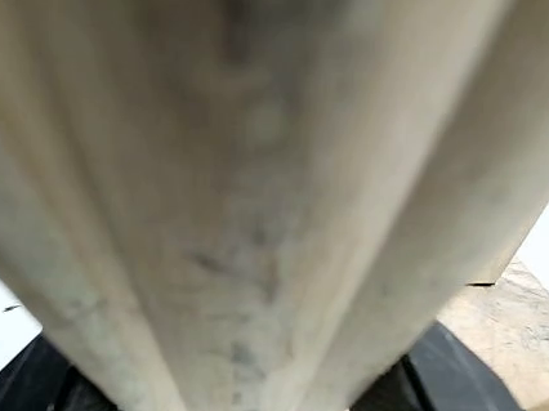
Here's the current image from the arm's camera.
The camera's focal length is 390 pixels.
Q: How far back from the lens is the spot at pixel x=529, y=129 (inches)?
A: Roughly 1.6 in.
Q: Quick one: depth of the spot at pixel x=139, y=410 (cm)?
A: Roughly 6.3 cm.
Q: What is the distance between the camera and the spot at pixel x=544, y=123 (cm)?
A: Roughly 4.0 cm.
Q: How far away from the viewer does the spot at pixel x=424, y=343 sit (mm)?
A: Roughly 65 mm.
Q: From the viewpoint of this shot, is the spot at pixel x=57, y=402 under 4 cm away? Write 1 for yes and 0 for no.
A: 0
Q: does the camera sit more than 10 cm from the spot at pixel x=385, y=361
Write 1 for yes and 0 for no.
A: 0
